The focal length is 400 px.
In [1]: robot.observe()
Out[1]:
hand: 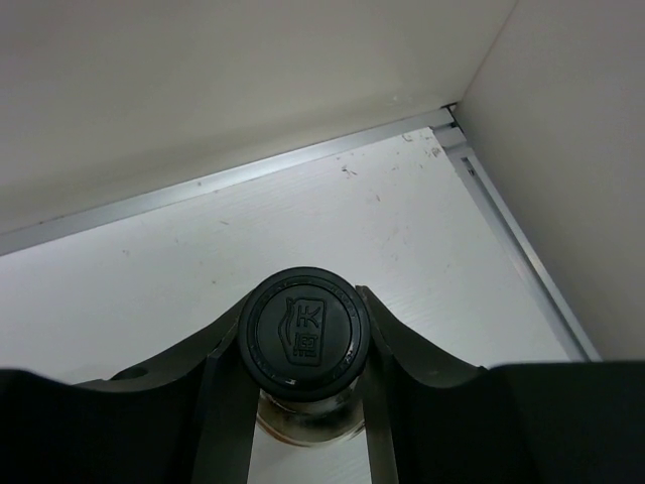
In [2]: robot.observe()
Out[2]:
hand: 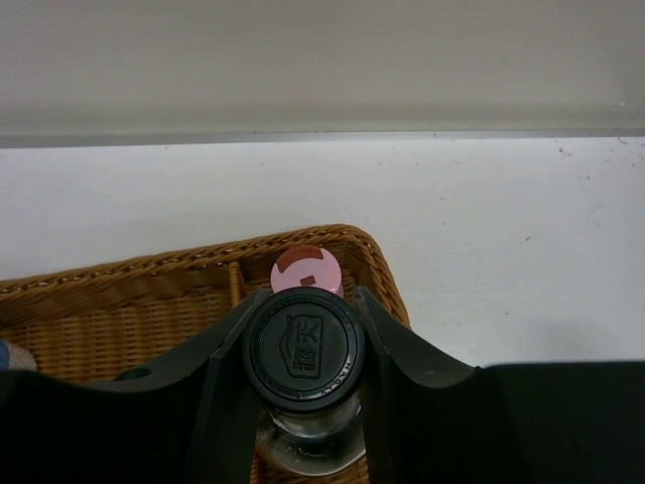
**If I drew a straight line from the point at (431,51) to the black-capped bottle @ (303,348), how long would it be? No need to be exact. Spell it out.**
Forty centimetres

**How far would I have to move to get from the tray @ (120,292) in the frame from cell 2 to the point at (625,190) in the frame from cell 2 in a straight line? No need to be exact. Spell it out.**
Fifty-four centimetres

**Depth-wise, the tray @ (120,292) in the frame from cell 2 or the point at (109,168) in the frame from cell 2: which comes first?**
The tray @ (120,292) in the frame from cell 2

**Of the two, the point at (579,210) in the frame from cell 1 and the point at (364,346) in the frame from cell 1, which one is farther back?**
The point at (579,210) in the frame from cell 1

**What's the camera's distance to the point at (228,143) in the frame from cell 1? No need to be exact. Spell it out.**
Thirty-eight centimetres

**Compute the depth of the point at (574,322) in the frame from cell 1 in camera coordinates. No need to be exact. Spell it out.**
Thirty-eight centimetres

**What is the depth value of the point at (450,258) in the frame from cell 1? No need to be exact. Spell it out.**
Thirty-eight centimetres

